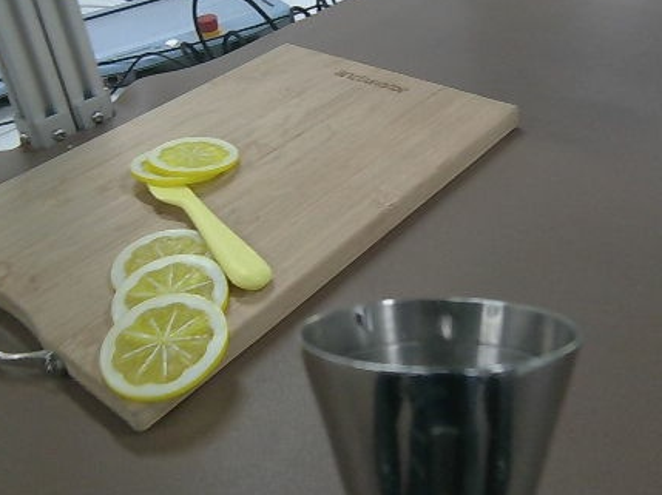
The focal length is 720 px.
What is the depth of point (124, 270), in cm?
38.3
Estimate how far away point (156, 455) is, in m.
0.31
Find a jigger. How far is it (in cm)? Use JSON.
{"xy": [437, 393], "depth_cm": 10.0}
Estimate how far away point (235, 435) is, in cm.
31.8
